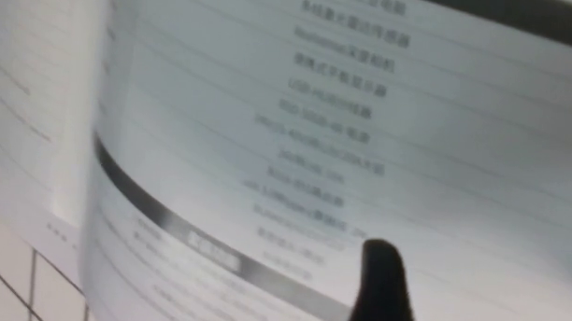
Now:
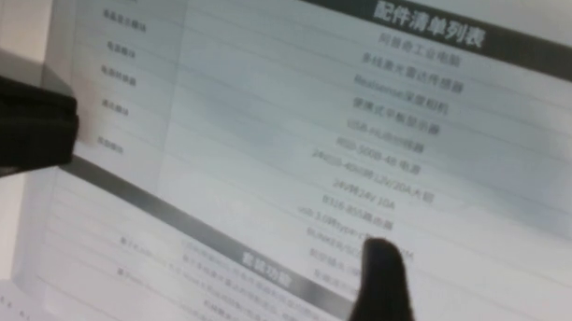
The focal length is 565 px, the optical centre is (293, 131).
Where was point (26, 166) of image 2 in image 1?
moved
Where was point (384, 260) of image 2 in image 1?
on the gripper
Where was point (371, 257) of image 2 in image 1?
on the gripper
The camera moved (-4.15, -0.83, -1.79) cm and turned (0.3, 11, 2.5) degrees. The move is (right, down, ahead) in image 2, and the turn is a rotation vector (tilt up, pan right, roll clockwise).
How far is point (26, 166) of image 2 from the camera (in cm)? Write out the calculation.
Same point in image 1: it moved, so can't triangulate
Depth ≈ 18.8 cm
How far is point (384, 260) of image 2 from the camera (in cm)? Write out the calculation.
Same point in image 1: it moves with the camera, so can't triangulate
Depth ≈ 10.7 cm
